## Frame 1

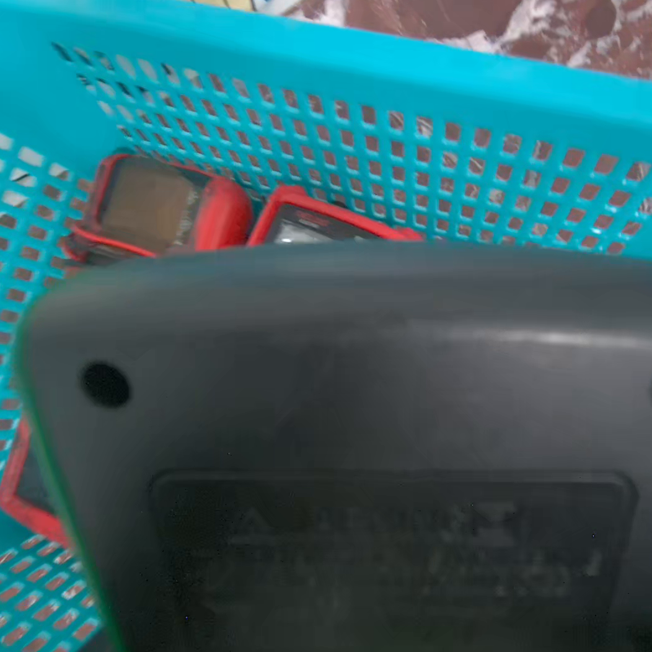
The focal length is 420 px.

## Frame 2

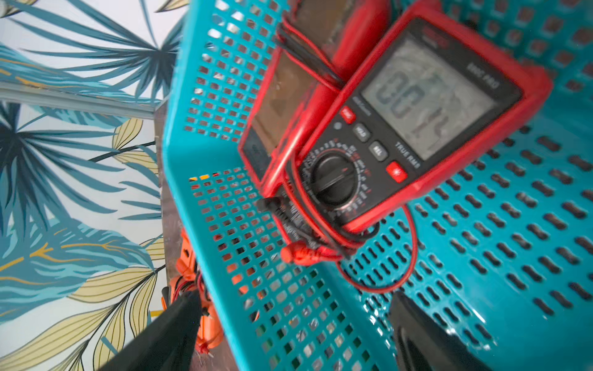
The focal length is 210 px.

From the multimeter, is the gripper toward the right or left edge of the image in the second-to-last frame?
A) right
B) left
A
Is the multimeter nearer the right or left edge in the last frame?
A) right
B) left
A
